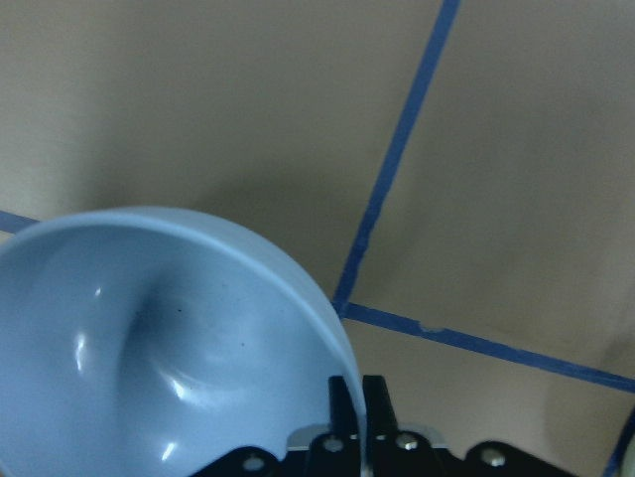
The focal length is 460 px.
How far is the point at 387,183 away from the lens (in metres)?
0.26

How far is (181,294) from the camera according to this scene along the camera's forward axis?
0.19 m

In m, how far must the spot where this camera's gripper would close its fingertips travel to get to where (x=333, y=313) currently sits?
0.03

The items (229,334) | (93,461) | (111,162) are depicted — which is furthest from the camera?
(111,162)

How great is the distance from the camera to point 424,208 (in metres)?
0.27

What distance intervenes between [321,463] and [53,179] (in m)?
0.20

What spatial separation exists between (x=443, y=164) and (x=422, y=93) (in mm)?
42

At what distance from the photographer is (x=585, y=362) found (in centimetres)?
31.3

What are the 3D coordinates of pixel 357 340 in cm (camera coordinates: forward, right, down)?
(27.8, 2.3, 6.0)

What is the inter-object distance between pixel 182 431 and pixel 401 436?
0.342 ft

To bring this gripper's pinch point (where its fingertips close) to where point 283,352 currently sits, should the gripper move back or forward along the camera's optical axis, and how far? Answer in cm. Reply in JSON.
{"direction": "forward", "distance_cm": 2.3}

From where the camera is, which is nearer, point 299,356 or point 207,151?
point 299,356

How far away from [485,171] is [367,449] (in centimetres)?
19.8

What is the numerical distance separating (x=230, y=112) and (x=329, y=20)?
0.07 metres

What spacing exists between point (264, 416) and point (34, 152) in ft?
0.56

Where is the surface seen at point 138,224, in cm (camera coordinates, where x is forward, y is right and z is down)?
(13.6, -5.4, -0.5)

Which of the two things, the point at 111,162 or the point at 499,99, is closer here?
the point at 111,162

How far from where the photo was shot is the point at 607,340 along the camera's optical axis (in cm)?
31.3

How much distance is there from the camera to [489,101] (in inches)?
10.48

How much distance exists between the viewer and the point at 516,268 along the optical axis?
290 mm

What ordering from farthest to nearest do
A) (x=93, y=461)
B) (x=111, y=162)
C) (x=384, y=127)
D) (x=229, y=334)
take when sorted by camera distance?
(x=384, y=127)
(x=111, y=162)
(x=229, y=334)
(x=93, y=461)

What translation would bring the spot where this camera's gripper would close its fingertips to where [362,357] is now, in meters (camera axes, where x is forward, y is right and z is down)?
(0.121, 0.014, 0.014)

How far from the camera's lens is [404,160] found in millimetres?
263

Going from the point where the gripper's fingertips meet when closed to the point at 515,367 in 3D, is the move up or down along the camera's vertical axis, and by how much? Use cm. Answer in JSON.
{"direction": "down", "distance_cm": 2.6}

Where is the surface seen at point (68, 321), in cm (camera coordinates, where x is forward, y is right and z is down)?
(16.3, -8.9, 2.9)

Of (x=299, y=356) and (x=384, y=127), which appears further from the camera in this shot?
(x=384, y=127)

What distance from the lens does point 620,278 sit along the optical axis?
30.6 centimetres
